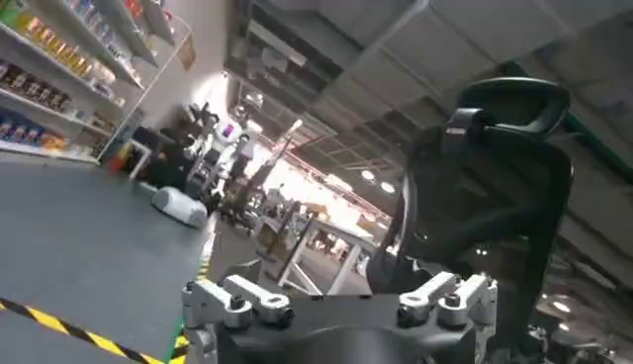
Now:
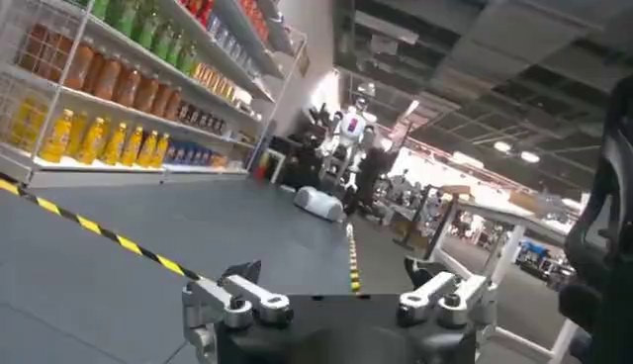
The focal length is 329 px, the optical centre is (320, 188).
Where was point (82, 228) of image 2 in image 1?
out of view
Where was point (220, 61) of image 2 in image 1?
[67, 24]
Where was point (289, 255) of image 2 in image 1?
[120, 261]
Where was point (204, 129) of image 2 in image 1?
[34, 99]
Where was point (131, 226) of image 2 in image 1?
out of view
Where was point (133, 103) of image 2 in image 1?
out of view
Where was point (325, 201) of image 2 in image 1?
[187, 205]
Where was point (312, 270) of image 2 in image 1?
[145, 279]
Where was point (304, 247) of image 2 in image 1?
[144, 253]
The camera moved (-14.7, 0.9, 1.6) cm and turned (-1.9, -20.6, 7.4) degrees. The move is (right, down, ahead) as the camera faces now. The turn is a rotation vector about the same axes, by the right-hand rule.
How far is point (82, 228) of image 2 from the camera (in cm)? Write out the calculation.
In image 1: out of view, so can't triangulate
Depth by eye ≈ 119.9 cm
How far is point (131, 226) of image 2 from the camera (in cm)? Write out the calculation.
In image 1: out of view, so can't triangulate
Depth by eye ≈ 142.1 cm
